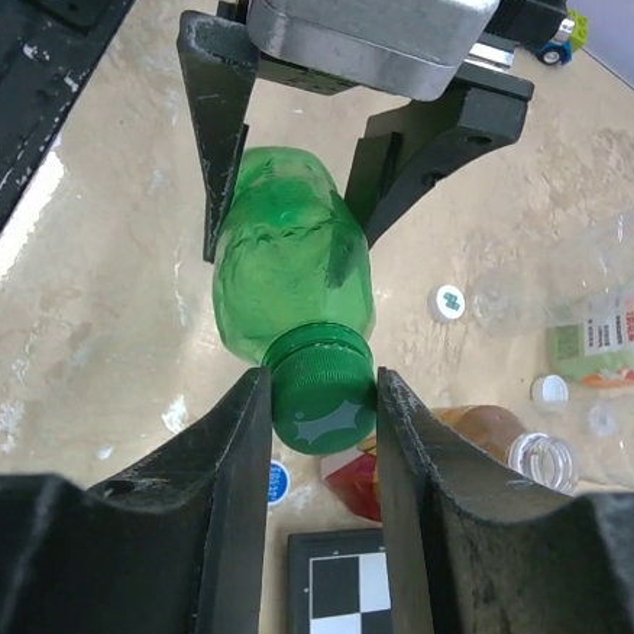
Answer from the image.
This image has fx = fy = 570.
What about the white cap near column 547, row 388, within 53 centimeters of the jaw tips?
=> yes
tcp to the green bottle near column 291, row 284 along the approach axis, how far
=> 3.7 centimeters
How far should you strafe to line up with the green bottle near column 291, row 284?
=> 1.0 centimeters to the left
